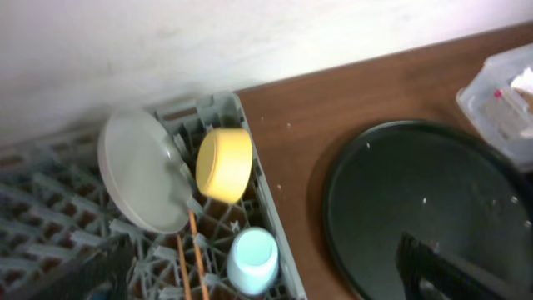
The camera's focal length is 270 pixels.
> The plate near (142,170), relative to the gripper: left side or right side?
Hmm, left.
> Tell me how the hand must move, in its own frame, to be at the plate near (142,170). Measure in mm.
Move the gripper 178 mm left, 123 mm down and 262 mm forward.
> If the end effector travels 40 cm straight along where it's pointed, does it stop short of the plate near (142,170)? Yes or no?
No
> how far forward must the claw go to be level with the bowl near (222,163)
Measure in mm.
249 mm in the pointing direction.
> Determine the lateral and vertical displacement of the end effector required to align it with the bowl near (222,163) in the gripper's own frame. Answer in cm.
In the gripper's own frame, pointing the fingers straight at the bowl near (222,163) calls for a shift of 6.0 cm left and 10.5 cm down.
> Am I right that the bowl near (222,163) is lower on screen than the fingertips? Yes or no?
No.
